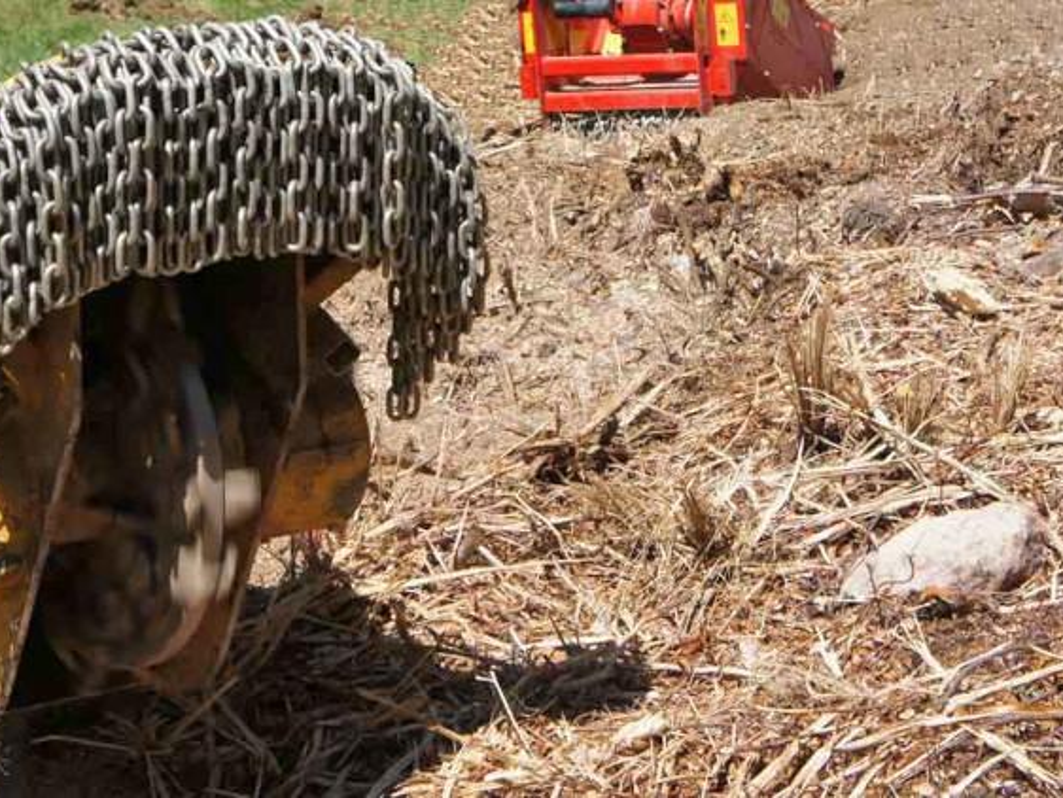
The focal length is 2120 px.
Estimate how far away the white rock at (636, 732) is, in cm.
377.0
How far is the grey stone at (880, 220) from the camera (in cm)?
604.7
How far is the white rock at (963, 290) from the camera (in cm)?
545.3
